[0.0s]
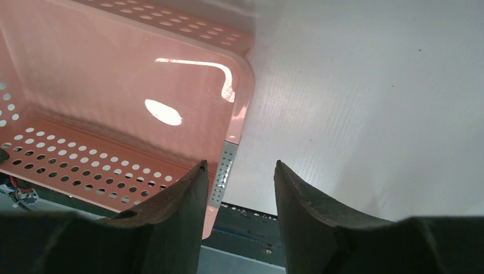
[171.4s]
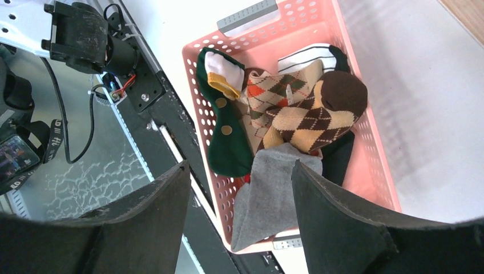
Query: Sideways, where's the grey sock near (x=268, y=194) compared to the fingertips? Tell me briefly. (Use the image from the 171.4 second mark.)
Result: Best guess: 3.3 cm right.
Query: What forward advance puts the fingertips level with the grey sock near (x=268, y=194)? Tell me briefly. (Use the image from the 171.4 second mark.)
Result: Looks like 6.2 cm.
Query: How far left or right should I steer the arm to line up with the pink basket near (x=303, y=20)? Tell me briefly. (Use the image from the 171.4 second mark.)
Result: Best guess: 8.4 cm right.
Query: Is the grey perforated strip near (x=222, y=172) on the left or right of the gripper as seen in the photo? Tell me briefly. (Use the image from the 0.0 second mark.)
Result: Left, that's it.
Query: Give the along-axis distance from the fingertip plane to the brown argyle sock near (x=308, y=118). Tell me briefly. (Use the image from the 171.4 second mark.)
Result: Something like 13.5 cm.
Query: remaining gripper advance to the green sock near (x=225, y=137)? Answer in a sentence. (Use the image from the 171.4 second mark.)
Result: I'd say 14.6 cm.
